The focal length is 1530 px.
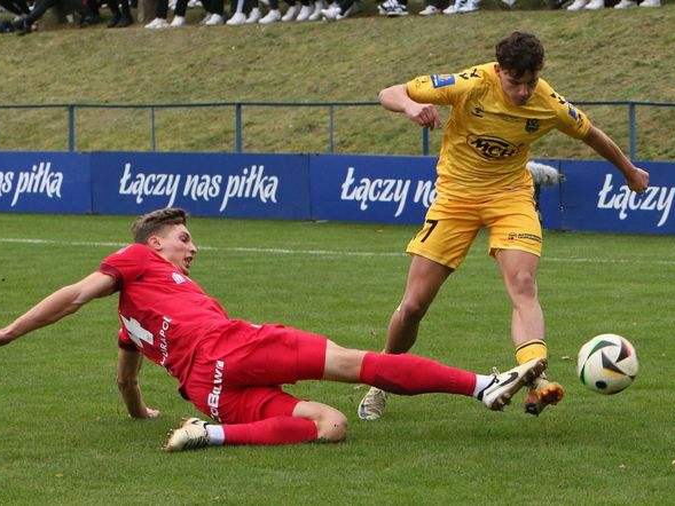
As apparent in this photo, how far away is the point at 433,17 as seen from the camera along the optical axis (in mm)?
32630

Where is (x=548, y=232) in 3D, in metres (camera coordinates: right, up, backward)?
(2.97, 0.28, -21.62)

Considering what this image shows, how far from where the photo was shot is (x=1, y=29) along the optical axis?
41383mm

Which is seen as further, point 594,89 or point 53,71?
point 53,71

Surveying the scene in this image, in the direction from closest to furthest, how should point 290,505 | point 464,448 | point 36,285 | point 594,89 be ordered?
point 290,505 → point 464,448 → point 36,285 → point 594,89

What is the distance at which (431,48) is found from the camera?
3118 centimetres

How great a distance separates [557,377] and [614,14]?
21232 mm

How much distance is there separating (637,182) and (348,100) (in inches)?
860

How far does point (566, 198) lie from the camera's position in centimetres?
2177

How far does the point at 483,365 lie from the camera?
395 inches

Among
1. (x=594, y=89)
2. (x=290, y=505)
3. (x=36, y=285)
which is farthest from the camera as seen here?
(x=594, y=89)

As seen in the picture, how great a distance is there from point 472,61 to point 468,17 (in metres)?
2.43

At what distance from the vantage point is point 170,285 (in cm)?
776

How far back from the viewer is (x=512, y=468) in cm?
700

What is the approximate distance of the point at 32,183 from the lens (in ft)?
89.2

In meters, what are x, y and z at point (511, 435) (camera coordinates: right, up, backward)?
(0.89, -0.93, -7.83)

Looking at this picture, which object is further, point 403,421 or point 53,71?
point 53,71

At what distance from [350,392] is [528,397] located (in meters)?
1.80

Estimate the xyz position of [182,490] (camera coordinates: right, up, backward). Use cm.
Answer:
(-67, -103, -662)

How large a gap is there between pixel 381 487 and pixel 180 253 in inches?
77.4

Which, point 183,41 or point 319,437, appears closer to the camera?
point 319,437

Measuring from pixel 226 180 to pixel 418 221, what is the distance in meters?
4.01

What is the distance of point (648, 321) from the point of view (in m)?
12.2
